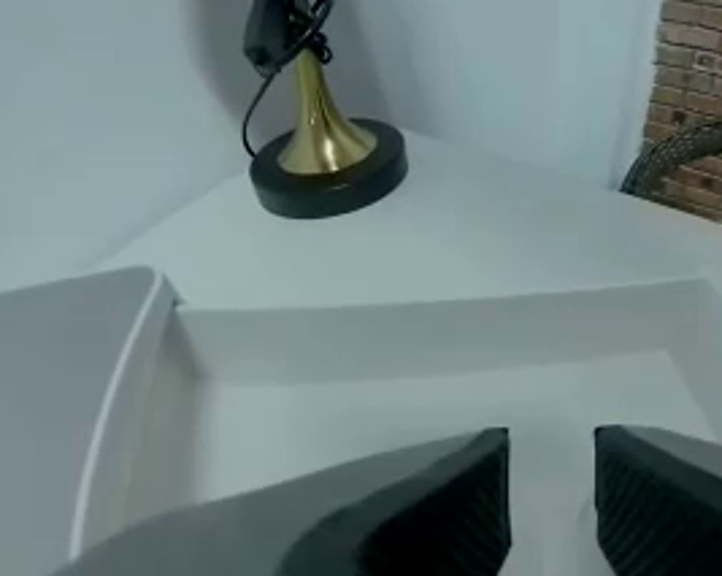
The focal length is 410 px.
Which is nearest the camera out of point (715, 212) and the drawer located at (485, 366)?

The drawer located at (485, 366).

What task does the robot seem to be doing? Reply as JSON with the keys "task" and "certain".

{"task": "working at an open white compartment that looks like a drawer, perhaps to open or close it or to place something inside", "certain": false}

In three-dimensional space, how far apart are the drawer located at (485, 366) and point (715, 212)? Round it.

125 centimeters.

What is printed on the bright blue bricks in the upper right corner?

The bricks are reddish-brown, not blue, and no printing is visible.

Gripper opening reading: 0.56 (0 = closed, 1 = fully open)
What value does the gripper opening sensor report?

0.56

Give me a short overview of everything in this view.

Two dark gripper fingers reach in from the bottom over an empty white compartment that looks like an open drawer. Behind it, on a white surface, stands an object with a flared metallic stem, a round black base and a black cable. A pale wall fills most of the background, with some brickwork and a dark woven curved piece at the right.

